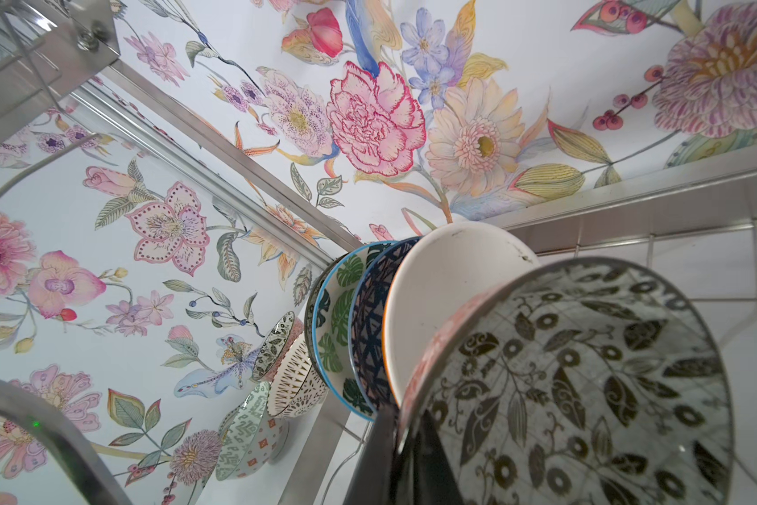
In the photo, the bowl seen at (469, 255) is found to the right of the gripper.
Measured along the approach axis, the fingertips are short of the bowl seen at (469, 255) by 9.1 cm.
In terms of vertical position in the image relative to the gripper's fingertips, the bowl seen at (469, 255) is further up.
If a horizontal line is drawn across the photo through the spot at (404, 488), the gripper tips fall above it.
